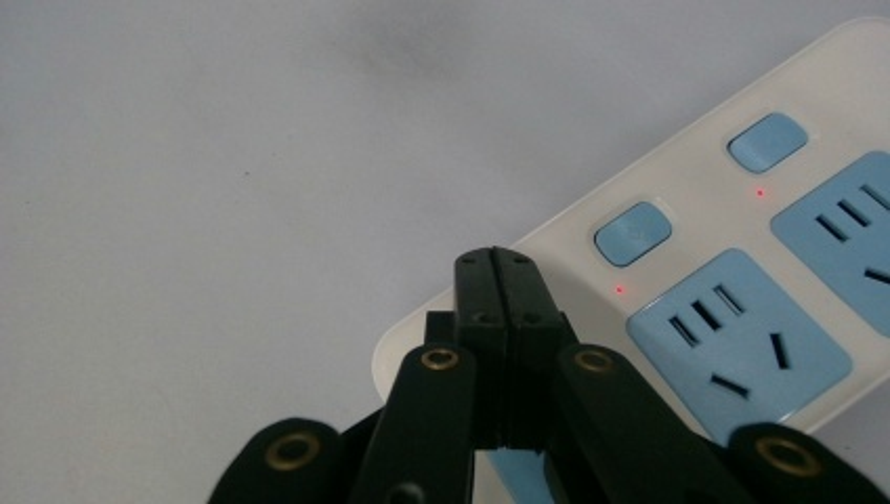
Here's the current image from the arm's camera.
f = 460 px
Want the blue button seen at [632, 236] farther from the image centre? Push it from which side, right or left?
left

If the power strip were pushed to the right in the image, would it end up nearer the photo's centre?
no

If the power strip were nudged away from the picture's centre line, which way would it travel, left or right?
right

